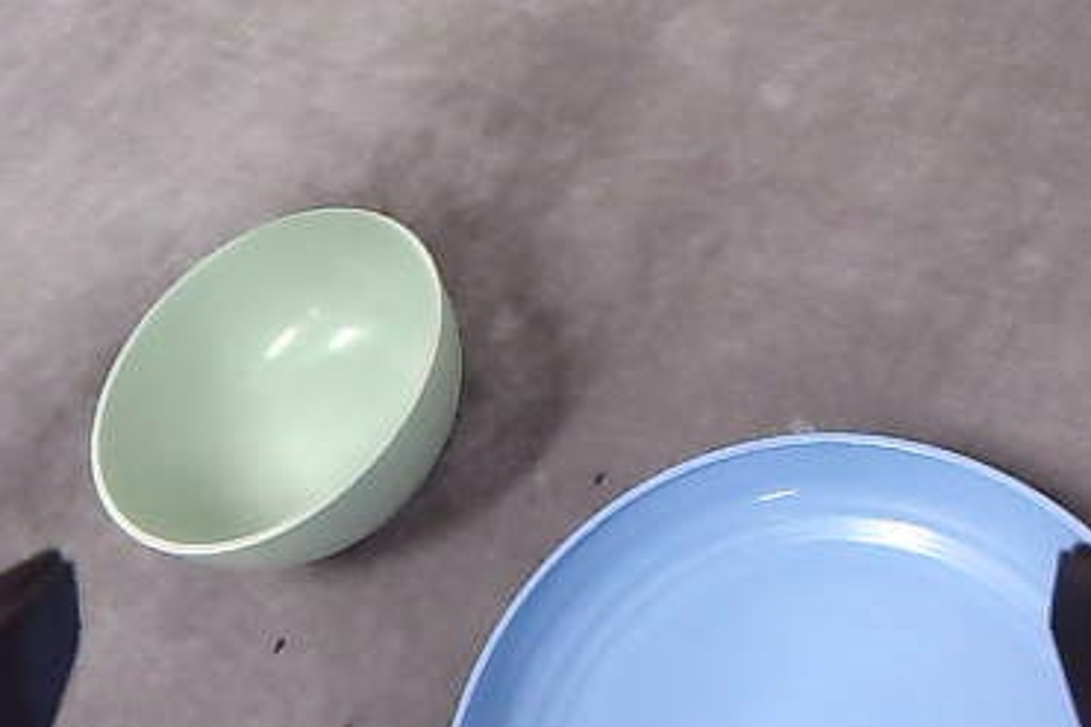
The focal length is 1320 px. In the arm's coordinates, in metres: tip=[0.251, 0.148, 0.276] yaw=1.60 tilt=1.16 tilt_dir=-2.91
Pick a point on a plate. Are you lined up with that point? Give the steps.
Plate: pixel (777, 722)
Spot straight below the gripper: below the image
Error right in the image ~ -0.044 m
Error up in the image ~ 0.094 m
Image right, in the arm's axes = (cos(yaw), sin(yaw)) = (cos(1.60), sin(1.60)) = (-0.029, 1.000)
Image up, in the arm's axes = (-sin(yaw), cos(yaw)) = (-1.000, -0.029)
Move = error right * image right + error up * image up = -0.044 * (-0.029, 1.000) + 0.094 * (-1.000, -0.029) = (-0.093, -0.047) m
Target = tip + move = (0.251, 0.148) + (-0.093, -0.047) = (0.158, 0.101) m
Distance to move = sqrt((-0.093)**2 + (-0.047)**2) = 0.104 m
Lined up (within 0.02 m)? 0.104 >= 0.02, so no
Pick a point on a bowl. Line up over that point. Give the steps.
Bowl: pixel (272, 387)
Spot straight below the gripper: below the image
Error right in the image ~ -0.231 m
Error up in the image ~ 0.260 m
Image right, in the arm's axes = (cos(yaw), sin(yaw)) = (cos(1.60), sin(1.60)) = (-0.029, 1.000)
Image up, in the arm's axes = (-sin(yaw), cos(yaw)) = (-1.000, -0.029)
Move = error right * image right + error up * image up = -0.231 * (-0.029, 1.000) + 0.260 * (-1.000, -0.029) = (-0.253, -0.239) m
Target = tip + move = (0.251, 0.148) + (-0.253, -0.239) = (-0.002, -0.091) m
Distance to move = sqrt((-0.253)**2 + (-0.239)**2) = 0.348 m
Lined up to begin with (within 0.02 m)? 0.348 >= 0.02, so no
